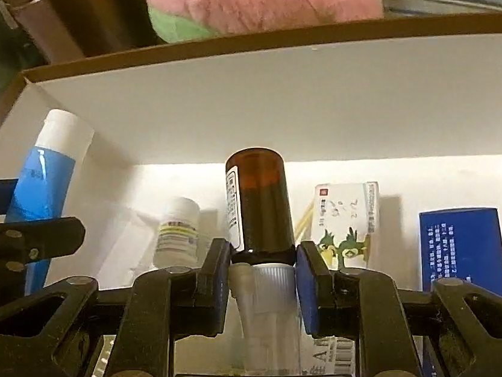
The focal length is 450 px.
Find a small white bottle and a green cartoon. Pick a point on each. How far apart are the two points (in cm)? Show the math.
Small white bottle: pixel (177, 230), depth ≈ 28.6 cm
Green cartoon: pixel (345, 227), depth ≈ 25.5 cm
Offset across the image ≈ 10.3 cm
Depth offset = 28.6 - 25.5 = 3.1 cm
Total distance = sqrt(offset across the image^2 + depth offset^2) = sqrt(10.3^2 + 3.1^2) = 10.8 cm
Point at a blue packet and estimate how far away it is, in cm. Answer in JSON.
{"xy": [463, 248], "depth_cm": 18.7}
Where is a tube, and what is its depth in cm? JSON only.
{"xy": [46, 172], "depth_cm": 20.9}
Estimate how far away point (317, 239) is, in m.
0.26
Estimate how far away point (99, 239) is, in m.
0.33
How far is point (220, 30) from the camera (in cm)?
33.5
